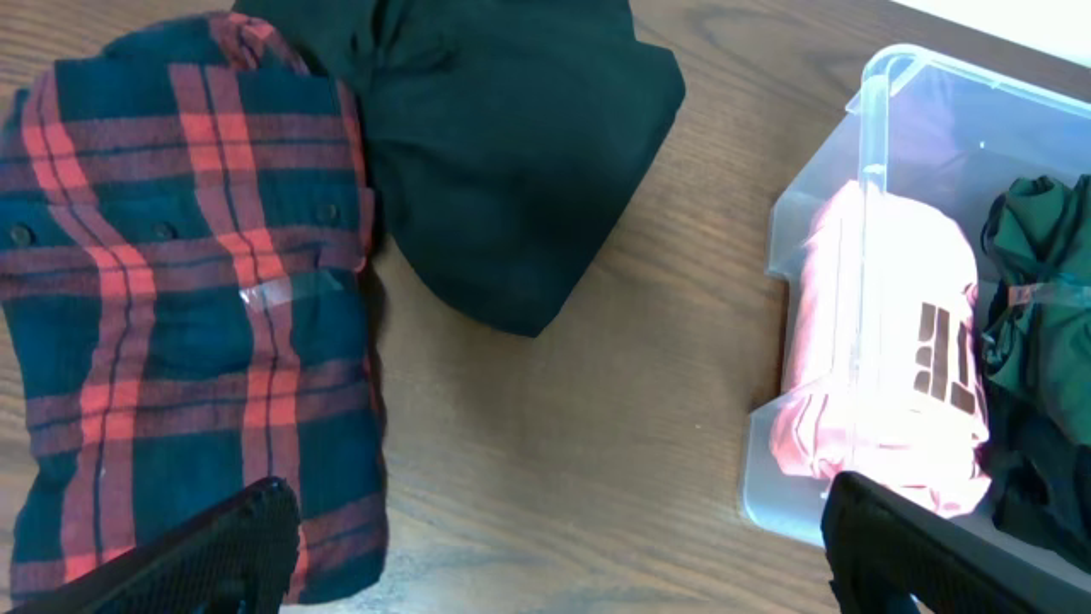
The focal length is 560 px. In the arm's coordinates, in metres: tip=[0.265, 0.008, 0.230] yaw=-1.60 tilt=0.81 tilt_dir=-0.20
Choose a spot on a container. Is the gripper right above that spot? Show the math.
Container: pixel (948, 130)
Spot straight below the gripper: (474, 502)
Gap right in the picture: about 0.257 m
Gap up in the picture: about 0.204 m
Picture right, in the arm's axes = (cos(yaw), sin(yaw)) = (cos(-1.60), sin(-1.60)) = (-0.029, -1.000)
Picture up, in the arm's axes = (-sin(yaw), cos(yaw)) = (1.000, -0.029)
Move = gap right * picture right + gap up * picture up = 0.257 * (-0.029, -1.000) + 0.204 * (1.000, -0.029) = (0.197, -0.263) m
Goal = tip + move = (0.265, 0.008) + (0.197, -0.263) = (0.462, -0.255) m
Distance to move = sqrt(0.197^2 + (-0.263)^2) = 0.329 m
Lined up (within 0.02 m)? 0.329 >= 0.02, so no
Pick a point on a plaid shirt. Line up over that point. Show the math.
Plaid shirt: pixel (188, 196)
Spot straight below the gripper: (474, 502)
Gap right in the picture: about -0.149 m
Gap up in the picture: about 0.139 m
Picture right, in the arm's axes = (cos(yaw), sin(yaw)) = (cos(-1.60), sin(-1.60)) = (-0.029, -1.000)
Picture up, in the arm's axes = (-sin(yaw), cos(yaw)) = (1.000, -0.029)
Move = gap right * picture right + gap up * picture up = -0.149 * (-0.029, -1.000) + 0.139 * (1.000, -0.029) = (0.143, 0.145) m
Goal = tip + move = (0.265, 0.008) + (0.143, 0.145) = (0.408, 0.153) m
Distance to move = sqrt(0.143^2 + 0.145^2) = 0.204 m
Lined up to begin with (within 0.02 m)? 0.204 >= 0.02, so no
